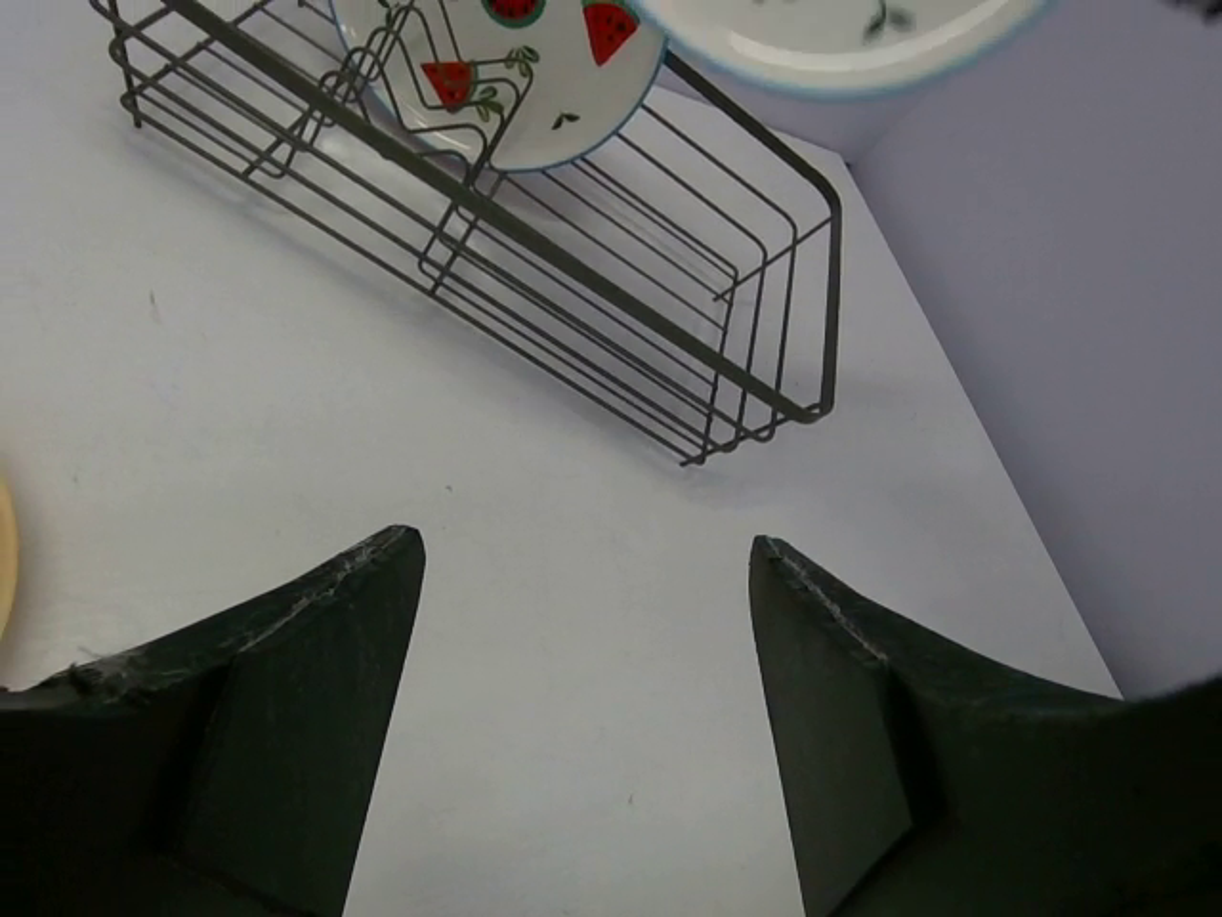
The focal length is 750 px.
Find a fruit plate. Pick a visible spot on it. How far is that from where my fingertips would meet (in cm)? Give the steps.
Where the fingertips would meet: pixel (580, 549), depth ≈ 14.9 cm
Fruit plate: pixel (558, 71), depth ≈ 46.3 cm
Ahead = object depth - fingertip depth = 46.3 - 14.9 = 31.4 cm
Right of the fingertips ≈ -2.7 cm
Down from the fingertips ≈ -26.1 cm
Distance = √(ahead² + right² + down²) = √(31.4² + (-2.7)² + (-26.1)²) = 40.9 cm
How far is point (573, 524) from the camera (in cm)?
41.8
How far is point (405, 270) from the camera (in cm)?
43.5
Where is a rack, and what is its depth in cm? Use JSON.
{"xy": [659, 272], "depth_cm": 57.5}
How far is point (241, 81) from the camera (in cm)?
43.3
